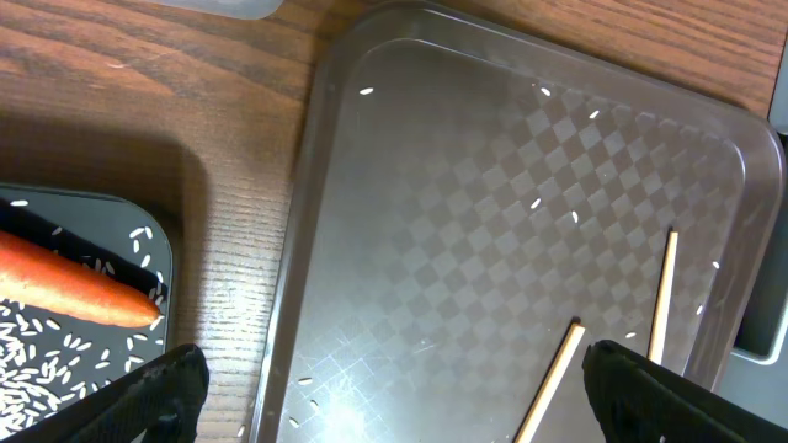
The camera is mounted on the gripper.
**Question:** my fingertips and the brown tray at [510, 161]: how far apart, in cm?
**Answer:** I estimate 15.9 cm.

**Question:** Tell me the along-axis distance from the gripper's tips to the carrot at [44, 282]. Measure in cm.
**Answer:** Around 6.8 cm forward.

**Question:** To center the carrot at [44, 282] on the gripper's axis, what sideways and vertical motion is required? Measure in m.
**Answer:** Move the gripper 0.148 m to the left and 0.025 m down.

